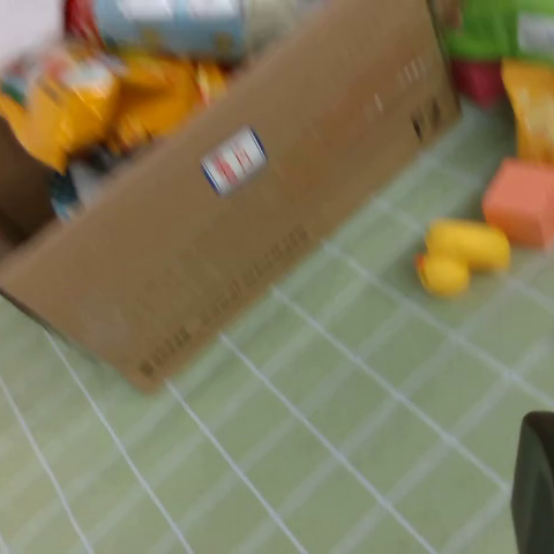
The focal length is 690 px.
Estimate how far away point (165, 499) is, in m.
0.428
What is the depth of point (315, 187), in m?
0.459
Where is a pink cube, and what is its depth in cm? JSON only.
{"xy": [525, 201], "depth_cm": 41.1}
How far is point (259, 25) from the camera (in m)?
0.403
